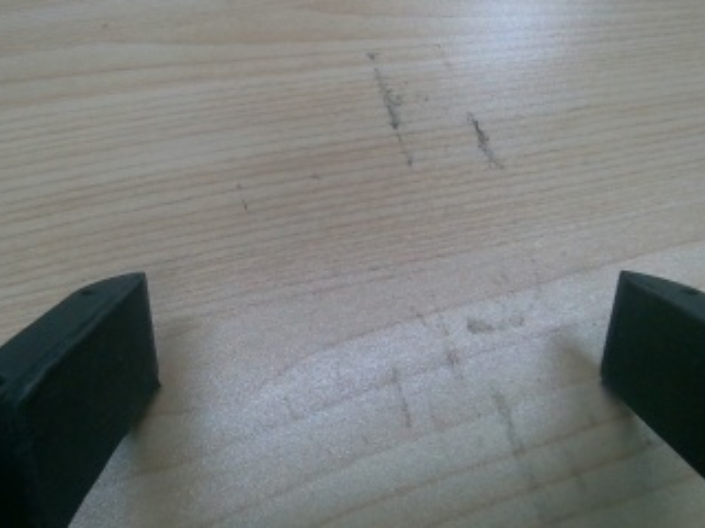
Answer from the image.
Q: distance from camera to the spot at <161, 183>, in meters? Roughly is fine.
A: approx. 0.12m
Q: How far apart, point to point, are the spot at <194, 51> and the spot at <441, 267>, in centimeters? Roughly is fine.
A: approx. 10cm
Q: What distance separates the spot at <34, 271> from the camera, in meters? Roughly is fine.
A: approx. 0.11m
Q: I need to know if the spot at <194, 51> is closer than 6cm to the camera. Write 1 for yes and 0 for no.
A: 0
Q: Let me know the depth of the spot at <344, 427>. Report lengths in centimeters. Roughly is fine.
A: approx. 9cm
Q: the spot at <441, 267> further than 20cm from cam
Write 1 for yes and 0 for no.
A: 0
